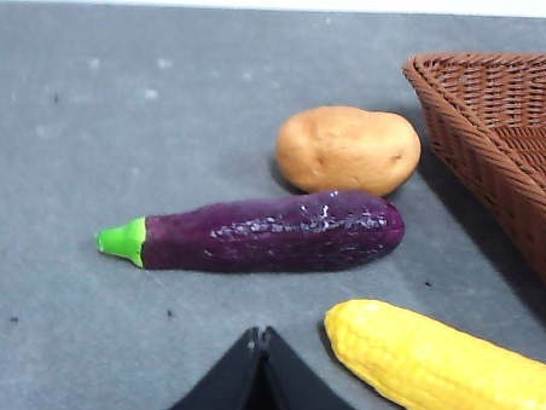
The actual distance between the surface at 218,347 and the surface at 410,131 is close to 19.3 cm.
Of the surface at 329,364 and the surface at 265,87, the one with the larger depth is the surface at 265,87.
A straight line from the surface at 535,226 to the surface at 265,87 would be 29.6 cm long.
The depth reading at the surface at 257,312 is 28.2 cm.
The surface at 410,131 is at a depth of 36.2 cm.
